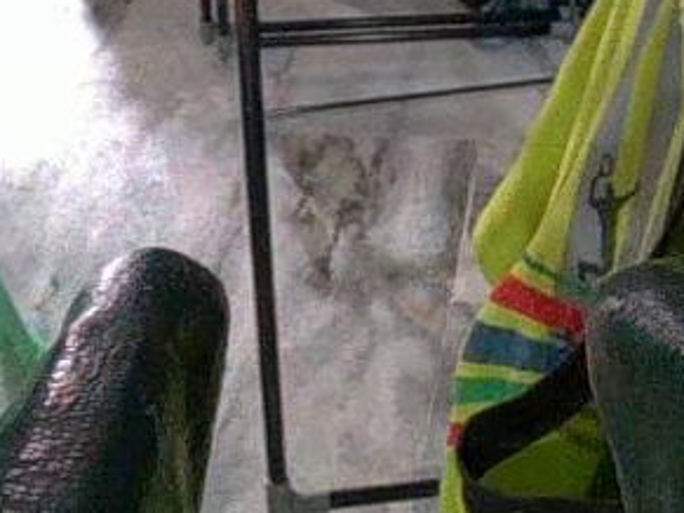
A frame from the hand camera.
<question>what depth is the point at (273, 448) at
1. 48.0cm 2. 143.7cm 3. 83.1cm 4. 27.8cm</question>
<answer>3</answer>
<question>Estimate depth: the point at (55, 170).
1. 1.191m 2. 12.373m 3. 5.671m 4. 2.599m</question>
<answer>1</answer>
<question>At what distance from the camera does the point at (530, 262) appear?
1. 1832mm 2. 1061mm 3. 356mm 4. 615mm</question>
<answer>3</answer>
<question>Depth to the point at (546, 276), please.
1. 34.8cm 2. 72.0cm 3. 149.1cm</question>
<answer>1</answer>
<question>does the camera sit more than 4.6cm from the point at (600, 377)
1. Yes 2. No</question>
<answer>1</answer>
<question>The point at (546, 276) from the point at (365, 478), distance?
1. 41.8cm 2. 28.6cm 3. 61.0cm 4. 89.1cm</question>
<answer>3</answer>
